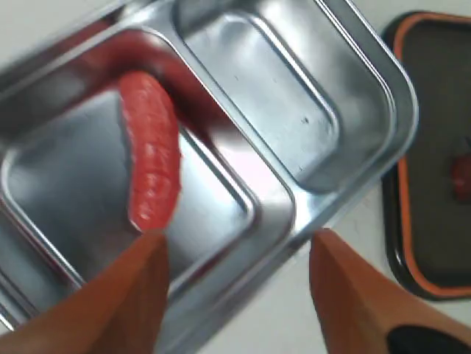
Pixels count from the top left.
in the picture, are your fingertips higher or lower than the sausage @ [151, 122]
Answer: lower
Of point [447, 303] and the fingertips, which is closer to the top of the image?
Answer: the fingertips
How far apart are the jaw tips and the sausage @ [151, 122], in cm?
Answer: roughly 10.4 centimetres
